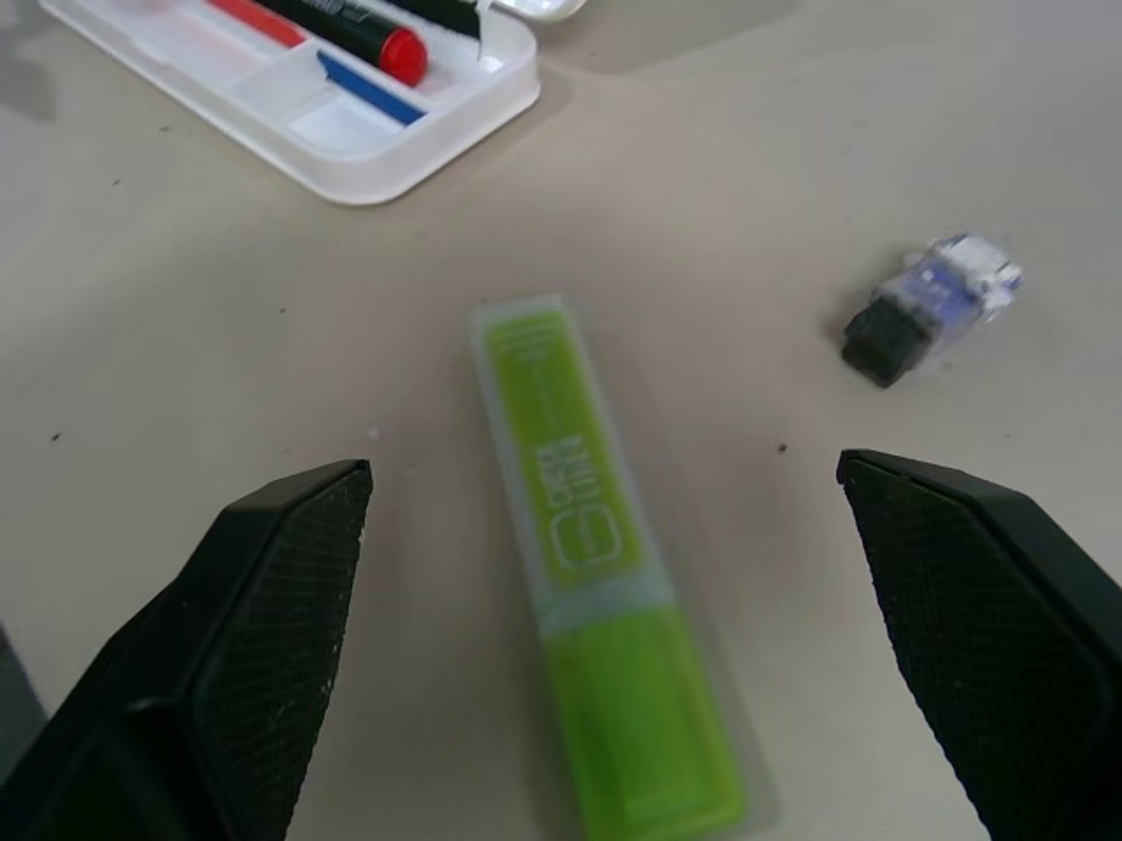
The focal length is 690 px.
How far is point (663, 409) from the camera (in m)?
0.16
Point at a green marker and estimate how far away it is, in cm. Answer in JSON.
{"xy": [595, 559], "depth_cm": 12.8}
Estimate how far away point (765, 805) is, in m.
0.11
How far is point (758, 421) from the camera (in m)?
0.15
